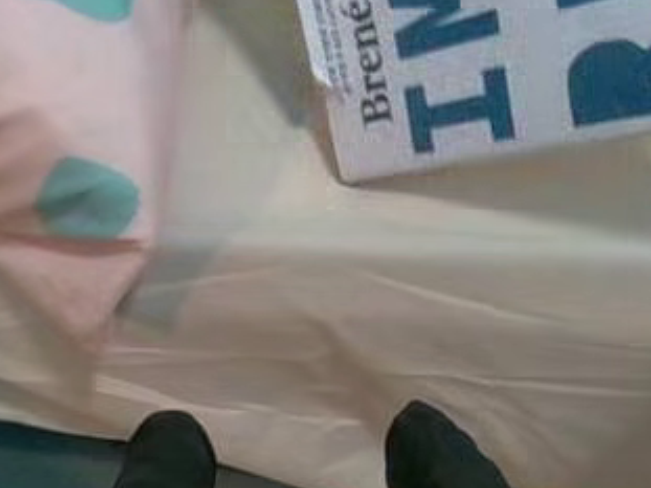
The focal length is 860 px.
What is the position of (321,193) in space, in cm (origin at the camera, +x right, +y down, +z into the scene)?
(-0.2, -1.8, 32.1)

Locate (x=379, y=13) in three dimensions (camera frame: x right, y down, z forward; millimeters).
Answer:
(18, -76, 295)

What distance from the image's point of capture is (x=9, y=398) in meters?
0.421

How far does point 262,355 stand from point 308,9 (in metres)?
0.146

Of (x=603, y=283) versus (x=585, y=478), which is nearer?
(x=603, y=283)

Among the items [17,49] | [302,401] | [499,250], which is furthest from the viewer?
[302,401]

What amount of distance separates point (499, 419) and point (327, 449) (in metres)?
0.086

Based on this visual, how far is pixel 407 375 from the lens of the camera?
0.366m

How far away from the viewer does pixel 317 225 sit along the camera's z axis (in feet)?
1.050

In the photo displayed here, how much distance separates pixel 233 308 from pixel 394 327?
66mm

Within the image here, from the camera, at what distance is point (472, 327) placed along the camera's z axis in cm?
33.8

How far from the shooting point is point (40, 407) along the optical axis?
0.428 metres

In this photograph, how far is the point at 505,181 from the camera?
315mm

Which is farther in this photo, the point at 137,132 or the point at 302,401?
the point at 302,401

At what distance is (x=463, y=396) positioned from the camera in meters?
0.370

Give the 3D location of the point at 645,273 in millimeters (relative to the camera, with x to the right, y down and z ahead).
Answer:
(110, 11, 309)

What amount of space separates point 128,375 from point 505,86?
20.8cm

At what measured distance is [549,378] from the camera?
35.3 centimetres

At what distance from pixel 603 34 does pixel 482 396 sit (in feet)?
0.530

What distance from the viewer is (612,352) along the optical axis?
1.103ft

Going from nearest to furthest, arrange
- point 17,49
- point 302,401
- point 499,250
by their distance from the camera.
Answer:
point 17,49, point 499,250, point 302,401

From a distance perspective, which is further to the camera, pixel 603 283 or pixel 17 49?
pixel 603 283

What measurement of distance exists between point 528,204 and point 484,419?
0.115m
